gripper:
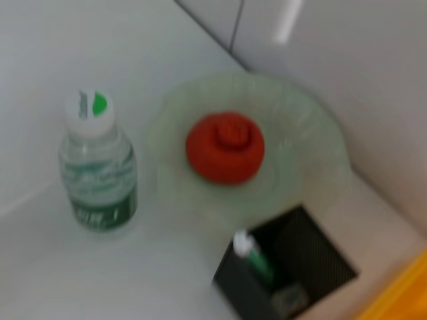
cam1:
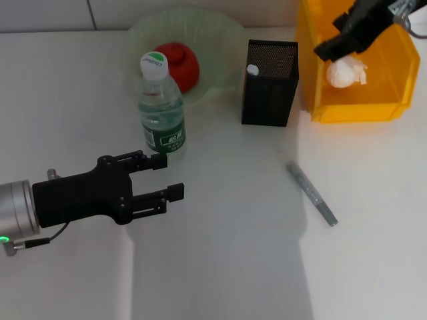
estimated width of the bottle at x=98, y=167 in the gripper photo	5.6 centimetres.
